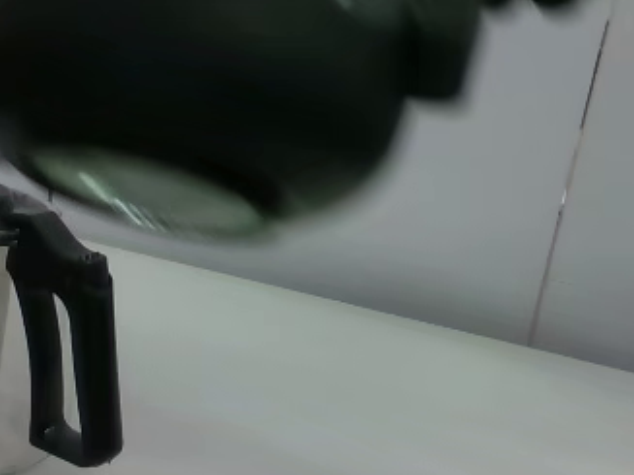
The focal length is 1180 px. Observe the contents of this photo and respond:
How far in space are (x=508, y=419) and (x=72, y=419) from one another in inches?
11.42

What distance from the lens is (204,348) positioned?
2.447ft

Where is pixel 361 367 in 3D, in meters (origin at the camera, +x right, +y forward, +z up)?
(0.029, 0.768, -0.085)

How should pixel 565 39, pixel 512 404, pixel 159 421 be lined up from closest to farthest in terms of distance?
pixel 159 421
pixel 512 404
pixel 565 39

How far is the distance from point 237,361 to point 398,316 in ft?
0.644

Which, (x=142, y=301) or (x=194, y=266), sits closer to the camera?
(x=142, y=301)

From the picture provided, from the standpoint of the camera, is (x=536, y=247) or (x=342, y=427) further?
(x=536, y=247)

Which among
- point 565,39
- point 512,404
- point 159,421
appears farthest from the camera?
point 565,39

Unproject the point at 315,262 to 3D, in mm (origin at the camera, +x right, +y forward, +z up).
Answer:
(-1, 927, -20)

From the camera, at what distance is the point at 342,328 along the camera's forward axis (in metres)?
0.840

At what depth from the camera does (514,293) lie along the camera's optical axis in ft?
2.977

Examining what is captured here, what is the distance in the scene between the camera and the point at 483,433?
2.269ft

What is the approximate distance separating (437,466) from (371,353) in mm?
172

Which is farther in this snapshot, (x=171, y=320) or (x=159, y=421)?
(x=171, y=320)

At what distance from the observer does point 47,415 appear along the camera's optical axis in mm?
510

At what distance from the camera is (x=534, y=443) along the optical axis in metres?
0.694

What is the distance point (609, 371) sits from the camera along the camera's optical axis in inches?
33.80

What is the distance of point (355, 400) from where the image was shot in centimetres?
70.6

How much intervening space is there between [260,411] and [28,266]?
208 millimetres

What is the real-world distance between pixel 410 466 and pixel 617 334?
0.330 meters

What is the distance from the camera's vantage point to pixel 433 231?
0.906 metres

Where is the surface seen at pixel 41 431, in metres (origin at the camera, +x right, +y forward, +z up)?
(-0.120, 0.508, -0.085)

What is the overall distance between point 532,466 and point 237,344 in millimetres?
208
